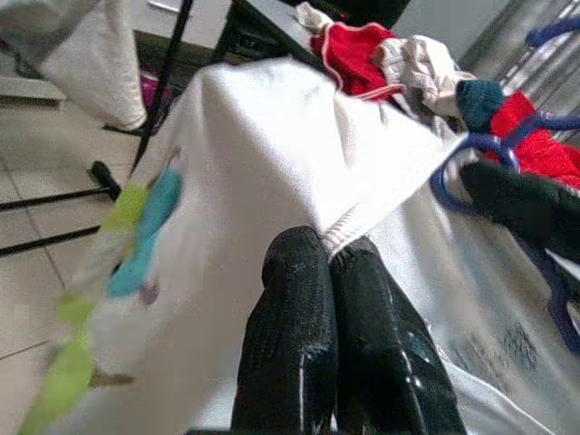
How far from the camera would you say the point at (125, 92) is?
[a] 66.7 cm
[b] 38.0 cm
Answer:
[a]
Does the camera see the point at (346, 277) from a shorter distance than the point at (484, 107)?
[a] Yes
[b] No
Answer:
[a]
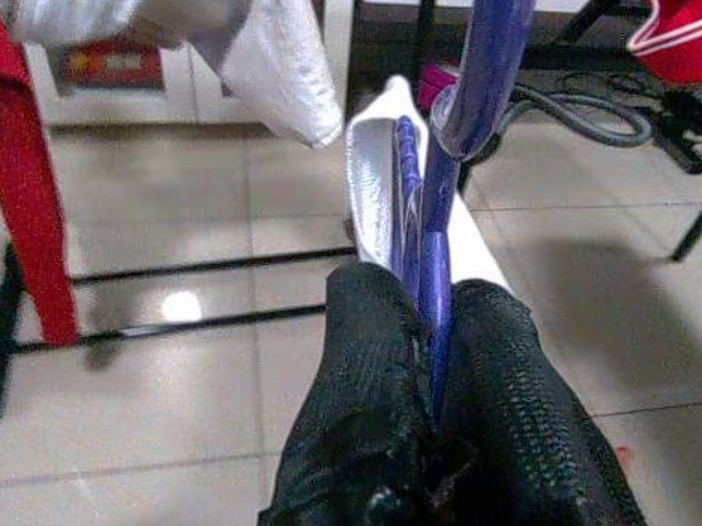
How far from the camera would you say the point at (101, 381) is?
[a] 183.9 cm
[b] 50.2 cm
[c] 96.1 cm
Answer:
[c]
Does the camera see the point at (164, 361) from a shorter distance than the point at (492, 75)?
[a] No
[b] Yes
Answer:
[a]
